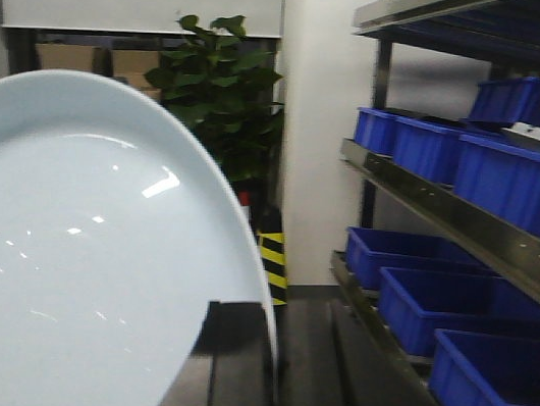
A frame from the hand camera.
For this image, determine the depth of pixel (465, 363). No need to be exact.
128cm
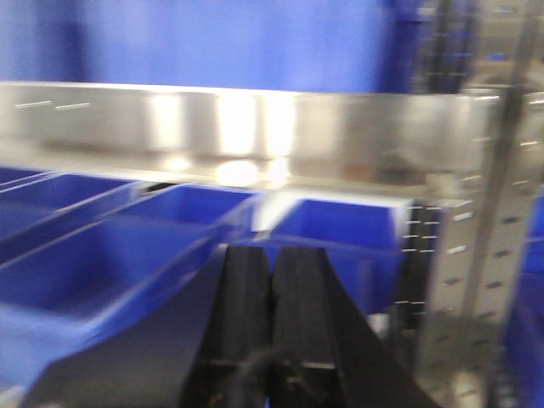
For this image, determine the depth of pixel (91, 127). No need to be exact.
51cm
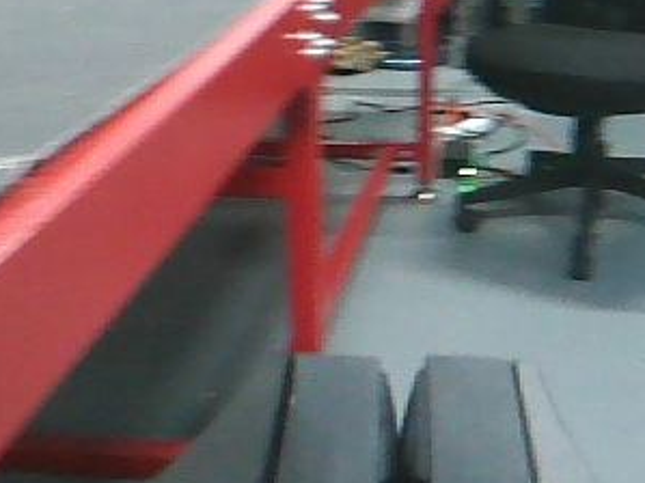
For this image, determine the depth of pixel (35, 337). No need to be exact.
57cm
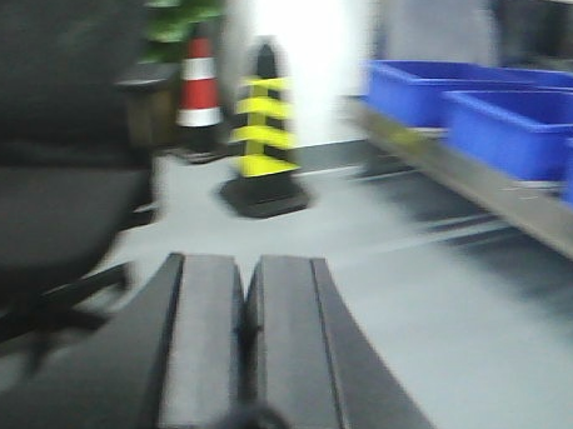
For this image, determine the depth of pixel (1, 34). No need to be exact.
136cm
